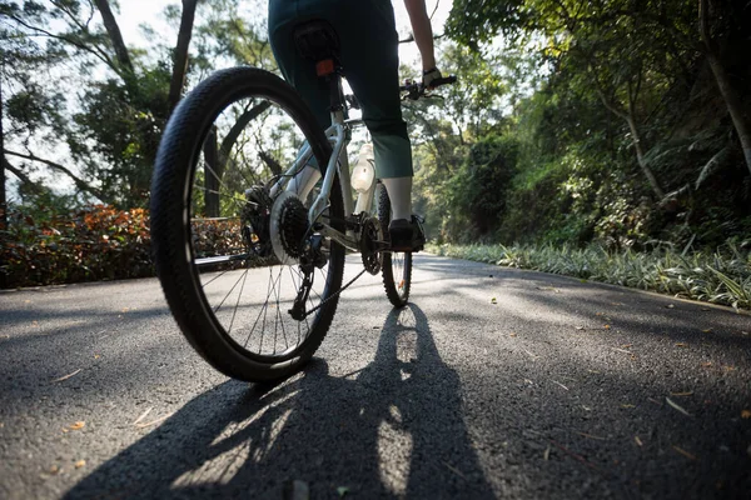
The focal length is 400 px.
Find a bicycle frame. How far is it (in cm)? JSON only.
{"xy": [328, 180], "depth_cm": 118.2}
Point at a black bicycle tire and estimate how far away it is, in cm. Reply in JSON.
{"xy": [178, 233], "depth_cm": 74.6}
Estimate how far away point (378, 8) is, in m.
1.184
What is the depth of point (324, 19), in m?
1.120
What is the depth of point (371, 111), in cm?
132.6
